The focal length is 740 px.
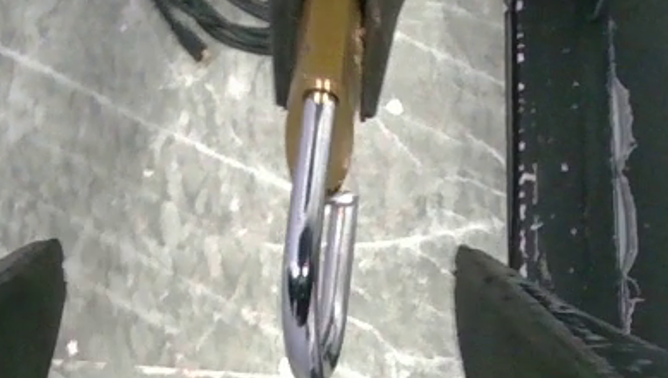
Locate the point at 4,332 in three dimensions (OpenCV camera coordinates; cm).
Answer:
(-5.2, 2.3, 11.5)

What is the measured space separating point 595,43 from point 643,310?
0.577 feet

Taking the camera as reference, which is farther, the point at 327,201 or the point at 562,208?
the point at 562,208

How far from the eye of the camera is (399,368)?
44.1 centimetres

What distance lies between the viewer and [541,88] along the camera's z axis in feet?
1.62

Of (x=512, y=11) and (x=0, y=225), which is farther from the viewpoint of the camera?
(x=512, y=11)

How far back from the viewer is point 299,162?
167 millimetres

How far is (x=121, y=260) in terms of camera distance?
0.44 m

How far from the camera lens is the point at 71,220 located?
0.44m

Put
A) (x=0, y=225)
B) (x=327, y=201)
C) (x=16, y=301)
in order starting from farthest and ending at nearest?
(x=0, y=225) → (x=327, y=201) → (x=16, y=301)

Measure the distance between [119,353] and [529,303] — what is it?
0.36 meters

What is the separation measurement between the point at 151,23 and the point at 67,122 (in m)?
0.09

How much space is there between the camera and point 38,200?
43.8 centimetres

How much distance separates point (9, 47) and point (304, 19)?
347 mm

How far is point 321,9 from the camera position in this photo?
0.577 ft

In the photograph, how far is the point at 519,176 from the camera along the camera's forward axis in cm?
47.8

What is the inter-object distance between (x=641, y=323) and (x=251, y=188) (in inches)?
9.81

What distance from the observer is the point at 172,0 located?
46.8 cm

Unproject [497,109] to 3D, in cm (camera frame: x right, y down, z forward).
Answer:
(10.5, -5.2, 48.7)

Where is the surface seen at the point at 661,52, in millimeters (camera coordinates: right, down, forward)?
(219, -92, 506)

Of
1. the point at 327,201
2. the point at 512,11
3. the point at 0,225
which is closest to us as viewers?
the point at 327,201

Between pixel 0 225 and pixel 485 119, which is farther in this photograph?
pixel 485 119

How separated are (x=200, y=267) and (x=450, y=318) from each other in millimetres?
153
